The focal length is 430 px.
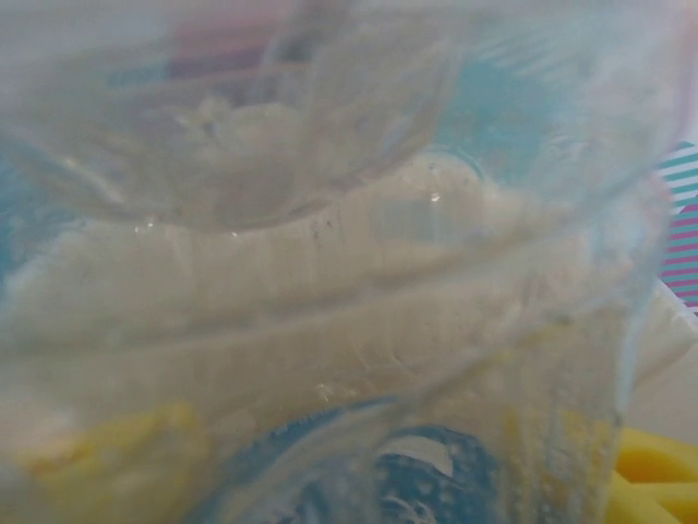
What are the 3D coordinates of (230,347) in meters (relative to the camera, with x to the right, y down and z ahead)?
(-0.029, 0.022, 0.110)

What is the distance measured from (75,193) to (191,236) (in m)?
0.040

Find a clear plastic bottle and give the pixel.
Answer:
(327, 272)

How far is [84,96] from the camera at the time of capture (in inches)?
5.84

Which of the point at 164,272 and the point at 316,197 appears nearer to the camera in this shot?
the point at 164,272

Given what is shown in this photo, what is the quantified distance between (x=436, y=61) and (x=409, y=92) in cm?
2.0

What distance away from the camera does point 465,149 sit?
0.162m

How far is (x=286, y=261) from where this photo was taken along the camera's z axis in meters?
0.129

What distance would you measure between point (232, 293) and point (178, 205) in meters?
0.041

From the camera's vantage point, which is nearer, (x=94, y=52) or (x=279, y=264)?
(x=279, y=264)

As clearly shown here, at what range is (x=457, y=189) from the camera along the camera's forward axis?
0.496 ft

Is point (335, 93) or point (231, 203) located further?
point (335, 93)

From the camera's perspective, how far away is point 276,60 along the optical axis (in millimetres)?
164

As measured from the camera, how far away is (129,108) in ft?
0.492

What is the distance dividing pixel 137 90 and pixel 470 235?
128mm

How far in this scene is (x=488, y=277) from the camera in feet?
0.440

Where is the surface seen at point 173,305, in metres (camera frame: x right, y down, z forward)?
(-0.046, 0.011, 0.116)

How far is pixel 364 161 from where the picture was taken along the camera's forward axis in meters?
0.155
